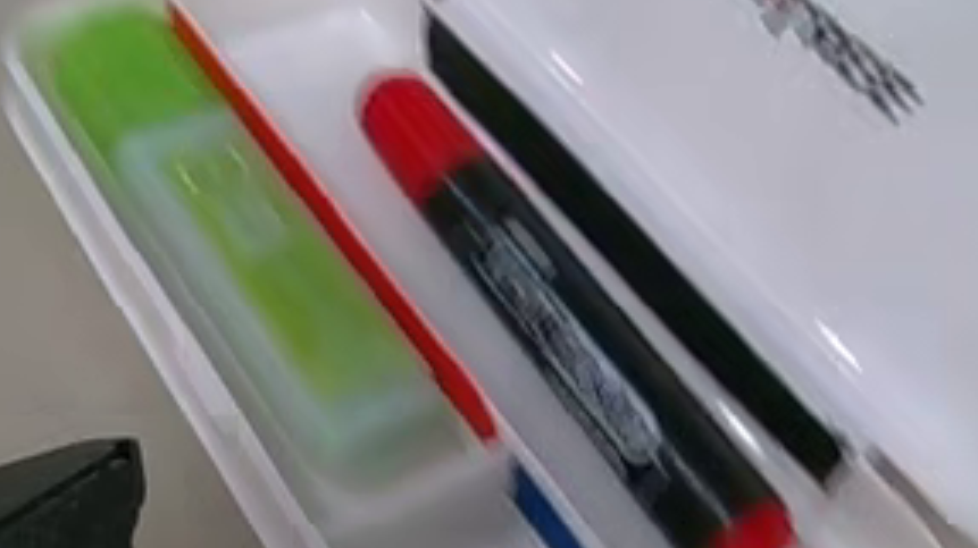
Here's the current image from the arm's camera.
### Suppose the picture is rotated 270 degrees clockwise. Is the red marker seen at [690, 478] then in the top or bottom half?
Top.

### Cutting the photo along a vertical line between the red marker seen at [690, 478] and the green marker seen at [206, 199], which half, right or left, would the red marker seen at [690, 478] end up in?
Right.

### Treated as a south-up map, would the green marker seen at [206, 199] lie to the south of the red marker seen at [690, 478]?
Yes.

